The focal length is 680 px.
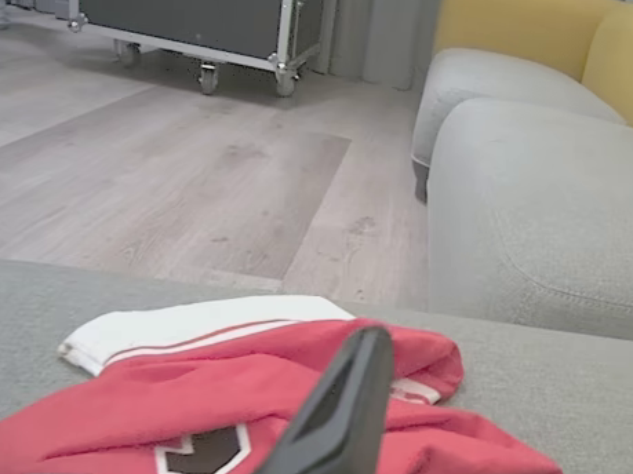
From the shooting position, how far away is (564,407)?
326 mm

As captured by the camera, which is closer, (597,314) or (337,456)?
(337,456)

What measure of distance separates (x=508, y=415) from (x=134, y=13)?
2.544 m

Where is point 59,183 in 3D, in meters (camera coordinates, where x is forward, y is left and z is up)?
(1.637, 0.518, 0.106)

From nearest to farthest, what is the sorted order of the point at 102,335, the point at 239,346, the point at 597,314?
the point at 239,346 < the point at 102,335 < the point at 597,314

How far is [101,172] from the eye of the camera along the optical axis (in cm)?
174.4

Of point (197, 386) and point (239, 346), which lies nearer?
point (197, 386)

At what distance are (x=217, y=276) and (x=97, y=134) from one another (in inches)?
35.21

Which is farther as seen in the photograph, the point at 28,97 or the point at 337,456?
the point at 28,97

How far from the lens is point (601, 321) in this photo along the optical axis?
585mm

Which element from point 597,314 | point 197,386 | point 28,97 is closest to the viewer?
point 197,386

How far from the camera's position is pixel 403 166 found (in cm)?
218.6

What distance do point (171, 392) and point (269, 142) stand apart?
1974 millimetres

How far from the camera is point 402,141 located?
8.266 ft

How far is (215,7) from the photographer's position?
101.18 inches

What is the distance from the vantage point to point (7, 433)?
24.3 cm

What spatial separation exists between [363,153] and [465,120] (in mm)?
891

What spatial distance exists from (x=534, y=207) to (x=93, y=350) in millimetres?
560

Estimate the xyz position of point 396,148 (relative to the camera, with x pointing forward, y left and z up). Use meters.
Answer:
(2.386, -0.275, 0.308)

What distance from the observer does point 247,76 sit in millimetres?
3041

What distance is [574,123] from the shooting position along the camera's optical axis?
132.1 cm

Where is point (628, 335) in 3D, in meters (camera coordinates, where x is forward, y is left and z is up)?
(0.582, -0.286, -0.091)

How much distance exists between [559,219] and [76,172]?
126.4 cm
